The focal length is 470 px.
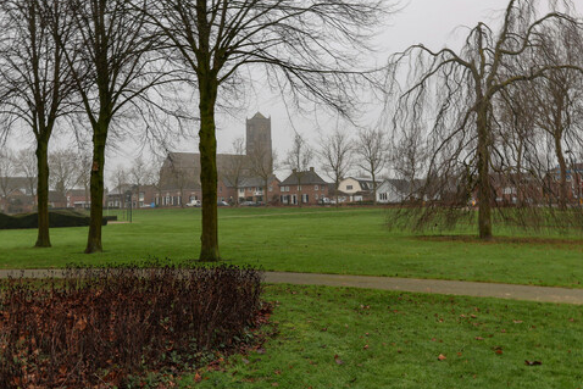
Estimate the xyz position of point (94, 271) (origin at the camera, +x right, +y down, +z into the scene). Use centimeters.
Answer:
(-421, 164, 971)

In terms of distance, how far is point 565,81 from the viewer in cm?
1750

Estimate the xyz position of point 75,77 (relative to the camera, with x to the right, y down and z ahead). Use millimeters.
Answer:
(-6335, -3419, 13391)

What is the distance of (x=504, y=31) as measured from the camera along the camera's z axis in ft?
65.1

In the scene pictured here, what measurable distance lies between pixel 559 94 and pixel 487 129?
262 cm

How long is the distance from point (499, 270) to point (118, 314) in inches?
411

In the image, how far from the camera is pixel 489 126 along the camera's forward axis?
731 inches

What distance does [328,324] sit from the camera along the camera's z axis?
7303mm

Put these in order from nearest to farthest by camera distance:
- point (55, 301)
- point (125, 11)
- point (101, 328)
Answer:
point (101, 328) → point (55, 301) → point (125, 11)

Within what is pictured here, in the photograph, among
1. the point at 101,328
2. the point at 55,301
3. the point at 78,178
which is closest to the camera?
the point at 101,328

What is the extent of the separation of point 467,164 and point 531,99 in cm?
332

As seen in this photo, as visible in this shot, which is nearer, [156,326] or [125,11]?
[156,326]

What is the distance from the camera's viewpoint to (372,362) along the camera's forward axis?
5.72 metres

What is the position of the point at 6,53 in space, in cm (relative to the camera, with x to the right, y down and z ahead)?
(-1070, -531, 1709)

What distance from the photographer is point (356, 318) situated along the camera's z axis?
770 centimetres

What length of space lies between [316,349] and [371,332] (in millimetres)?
1185

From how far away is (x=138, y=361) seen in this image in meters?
4.86

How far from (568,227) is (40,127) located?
21.1 metres

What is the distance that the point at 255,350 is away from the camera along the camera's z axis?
6.08 metres

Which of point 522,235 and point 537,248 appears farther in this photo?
point 522,235

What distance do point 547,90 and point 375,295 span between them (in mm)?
12426

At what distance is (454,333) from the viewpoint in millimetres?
6914

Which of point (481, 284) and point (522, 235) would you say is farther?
point (522, 235)
